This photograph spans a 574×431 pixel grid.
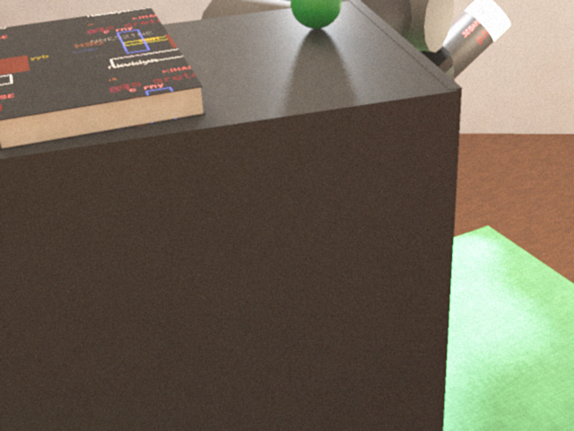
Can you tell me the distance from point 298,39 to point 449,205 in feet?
0.753

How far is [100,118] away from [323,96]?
186 millimetres

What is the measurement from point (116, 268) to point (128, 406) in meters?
0.152

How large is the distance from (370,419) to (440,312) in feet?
0.462

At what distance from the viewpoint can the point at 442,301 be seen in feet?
2.721

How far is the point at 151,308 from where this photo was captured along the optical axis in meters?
0.752

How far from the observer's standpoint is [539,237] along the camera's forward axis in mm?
3244

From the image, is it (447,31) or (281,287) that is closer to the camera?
(281,287)

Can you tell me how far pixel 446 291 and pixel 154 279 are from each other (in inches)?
11.06

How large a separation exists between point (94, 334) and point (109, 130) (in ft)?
0.609

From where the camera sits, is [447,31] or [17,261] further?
[447,31]

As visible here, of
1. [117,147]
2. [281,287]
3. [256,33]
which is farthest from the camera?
[256,33]

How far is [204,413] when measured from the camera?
82.5 centimetres

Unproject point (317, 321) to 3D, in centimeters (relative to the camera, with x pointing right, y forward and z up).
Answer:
(2.8, 80.4, -10.0)

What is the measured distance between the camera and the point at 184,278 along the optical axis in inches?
29.34

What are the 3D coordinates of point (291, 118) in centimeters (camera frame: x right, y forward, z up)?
(0.3, 69.6, 7.9)

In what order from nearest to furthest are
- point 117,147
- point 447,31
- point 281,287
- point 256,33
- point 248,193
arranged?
point 117,147 → point 248,193 → point 281,287 → point 256,33 → point 447,31

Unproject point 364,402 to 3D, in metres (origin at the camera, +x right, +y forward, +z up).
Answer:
(0.079, 0.870, -0.190)

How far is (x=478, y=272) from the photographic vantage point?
1463mm

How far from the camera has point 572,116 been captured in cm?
395.5

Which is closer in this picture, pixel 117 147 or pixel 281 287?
pixel 117 147

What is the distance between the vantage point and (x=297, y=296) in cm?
78.4

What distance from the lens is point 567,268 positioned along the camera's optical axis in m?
3.057
